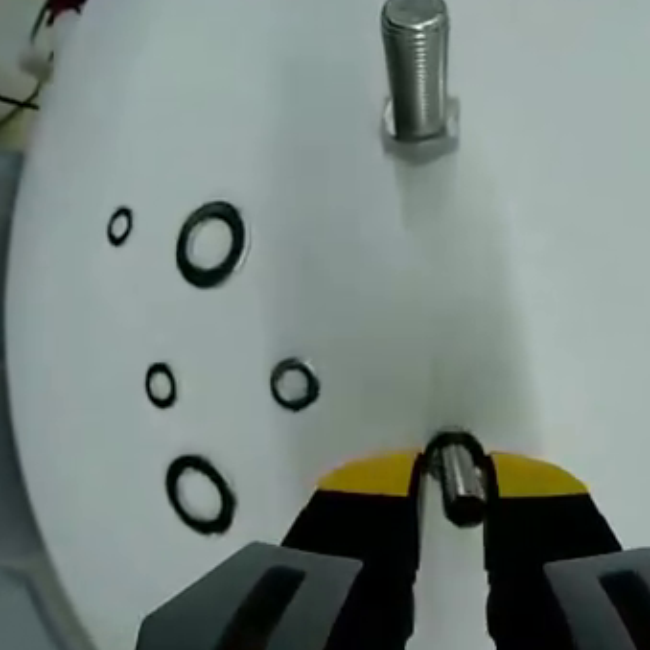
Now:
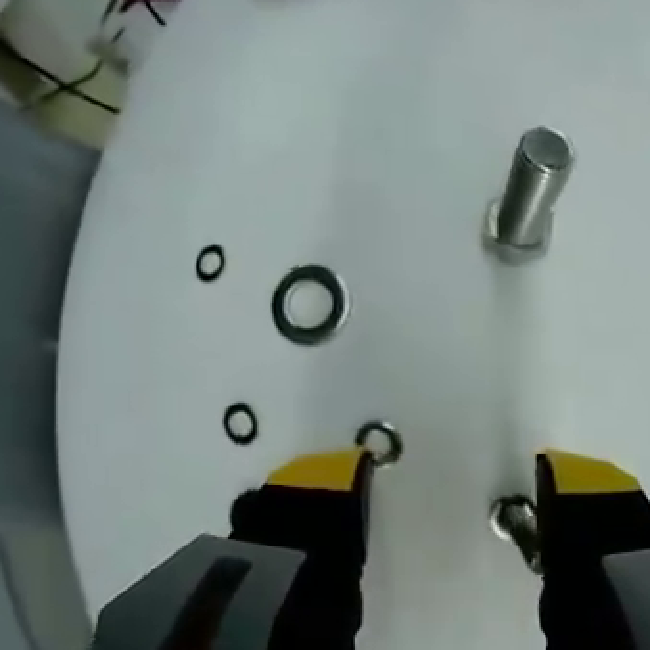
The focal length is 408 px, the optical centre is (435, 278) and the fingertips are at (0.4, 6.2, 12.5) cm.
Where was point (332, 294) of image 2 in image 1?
[232, 228]
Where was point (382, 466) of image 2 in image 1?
[299, 410]
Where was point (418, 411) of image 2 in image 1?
[334, 342]
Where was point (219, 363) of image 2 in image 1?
[134, 328]
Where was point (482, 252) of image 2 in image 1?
[383, 155]
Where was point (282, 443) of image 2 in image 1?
[200, 400]
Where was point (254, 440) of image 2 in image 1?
[174, 401]
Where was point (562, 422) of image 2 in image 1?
[498, 338]
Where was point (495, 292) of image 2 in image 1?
[403, 197]
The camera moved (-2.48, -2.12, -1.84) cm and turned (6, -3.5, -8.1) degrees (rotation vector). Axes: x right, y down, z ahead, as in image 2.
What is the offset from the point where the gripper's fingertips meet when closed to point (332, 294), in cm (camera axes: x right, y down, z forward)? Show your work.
Same point in image 1: (232, 228)
Lens distortion: too large to triangulate
Depth by eye ≈ 17.3 cm
Right of the camera = (x − centre x) × depth / focal length = (332 − 435) × 17.3 / 408 = -4.4 cm
Down from the camera = (y − centre y) × depth / focal length = (294 − 278) × 17.3 / 408 = 0.7 cm
From the fingertips = (right, down, depth) − fingertips = (-4.4, 0.7, 17.3) − (0.4, 6.2, 12.5) = (-4.8, -5.5, 4.8) cm
Between the fingers? no
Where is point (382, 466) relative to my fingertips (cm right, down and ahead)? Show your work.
Same point in image 1: (299, 410)
Lens distortion: significant, but it mostly cancels in the depth
With the camera's turn undone = (299, 410) rotated by (-6, 3.5, 8.1) degrees = (301, 436)
Disparity in x = 301 − 382 = -81 px
Pixels from centre = 301 − 435 = -134 px
Depth = (focal length × move right − pixels from centre × move ahead) / disparity = (408 × (-2.48) − (-134) × (-1.84)) / (-81) = (-1011.84 − 246.56) / (-81) = -1258.4 / (-81) = 15.5 cm
Right of the camera ≈ -2.2 cm
Down from the camera ≈ 7.8 cm
From the fingertips = (right, down, depth) − fingertips = (-2.2, 7.8, 15.5) − (0.4, 6.2, 12.5) = (-2.6, 1.6, 3.0) cm
Between the fingers? no
